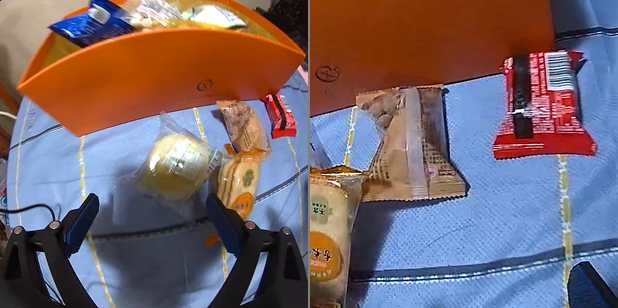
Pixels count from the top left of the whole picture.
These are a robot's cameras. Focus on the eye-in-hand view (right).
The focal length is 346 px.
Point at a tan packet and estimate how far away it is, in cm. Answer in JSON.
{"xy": [412, 146], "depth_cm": 20.9}
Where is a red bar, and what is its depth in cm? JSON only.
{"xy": [543, 107], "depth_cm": 20.0}
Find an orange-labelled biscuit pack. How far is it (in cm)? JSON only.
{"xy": [323, 242], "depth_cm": 19.6}
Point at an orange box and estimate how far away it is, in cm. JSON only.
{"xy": [406, 34], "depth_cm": 20.8}
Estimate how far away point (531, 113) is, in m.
0.20
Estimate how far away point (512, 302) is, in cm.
18.2
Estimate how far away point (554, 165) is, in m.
0.21
